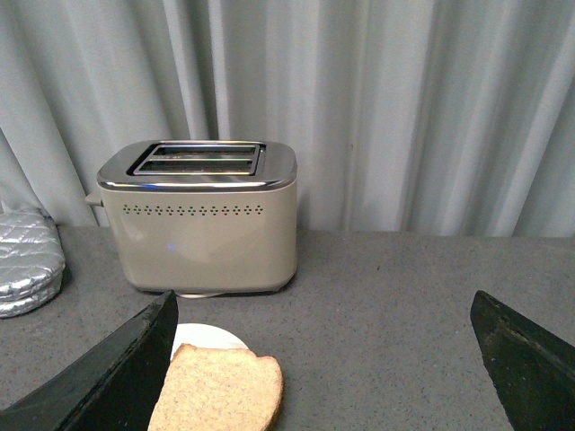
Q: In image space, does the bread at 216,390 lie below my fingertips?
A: yes
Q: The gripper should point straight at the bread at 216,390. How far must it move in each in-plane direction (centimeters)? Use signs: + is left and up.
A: 7.9, -25.6
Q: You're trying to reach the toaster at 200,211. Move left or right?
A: left
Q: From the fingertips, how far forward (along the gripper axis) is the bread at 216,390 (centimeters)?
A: 14.7
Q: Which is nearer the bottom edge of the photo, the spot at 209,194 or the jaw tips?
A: the jaw tips
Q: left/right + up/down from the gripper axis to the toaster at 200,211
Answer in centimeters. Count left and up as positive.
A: 11.3, -13.6
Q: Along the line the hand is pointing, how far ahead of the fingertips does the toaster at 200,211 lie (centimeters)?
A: 29.9
